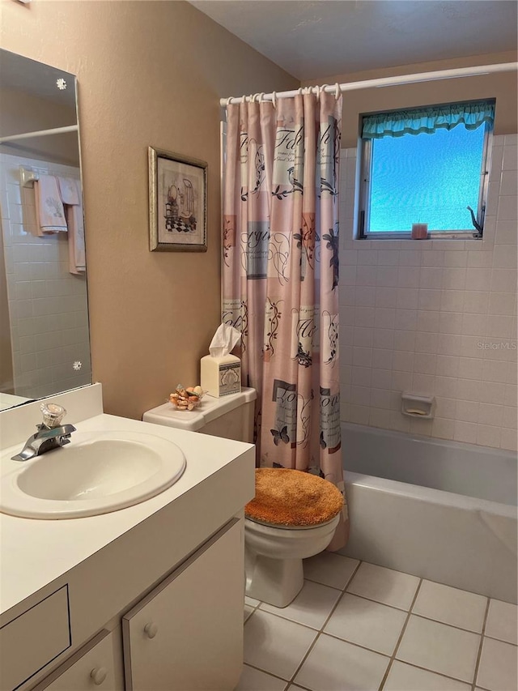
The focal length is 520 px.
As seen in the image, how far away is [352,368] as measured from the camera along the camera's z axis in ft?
9.93

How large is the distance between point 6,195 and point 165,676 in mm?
1262

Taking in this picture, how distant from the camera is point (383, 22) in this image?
2137 millimetres

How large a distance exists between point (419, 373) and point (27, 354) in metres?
2.05

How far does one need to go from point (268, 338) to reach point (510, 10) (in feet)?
5.21

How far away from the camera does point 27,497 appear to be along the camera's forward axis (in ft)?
3.67

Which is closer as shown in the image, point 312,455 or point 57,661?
point 57,661

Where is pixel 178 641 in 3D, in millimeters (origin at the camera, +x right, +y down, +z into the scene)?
(-195, 717, 1268)

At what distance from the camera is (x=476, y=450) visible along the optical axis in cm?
270

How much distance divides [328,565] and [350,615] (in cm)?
31

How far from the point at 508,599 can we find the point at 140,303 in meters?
1.81

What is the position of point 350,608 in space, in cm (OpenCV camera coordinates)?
(35, 102, 202)

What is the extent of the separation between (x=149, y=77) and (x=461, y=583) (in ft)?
7.45

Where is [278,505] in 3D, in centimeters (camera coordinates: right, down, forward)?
(7, 57, 189)

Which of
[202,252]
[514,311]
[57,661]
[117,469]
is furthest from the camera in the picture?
[514,311]

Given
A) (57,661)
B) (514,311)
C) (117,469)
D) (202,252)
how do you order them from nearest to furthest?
1. (57,661)
2. (117,469)
3. (202,252)
4. (514,311)

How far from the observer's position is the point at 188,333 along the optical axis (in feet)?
7.11

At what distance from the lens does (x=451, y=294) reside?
8.87 feet

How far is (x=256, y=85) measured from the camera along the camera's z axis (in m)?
2.47

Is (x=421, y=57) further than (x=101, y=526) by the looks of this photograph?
Yes

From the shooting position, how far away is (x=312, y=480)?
2.05 meters

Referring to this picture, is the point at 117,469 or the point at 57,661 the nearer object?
the point at 57,661

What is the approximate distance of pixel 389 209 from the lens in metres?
2.91
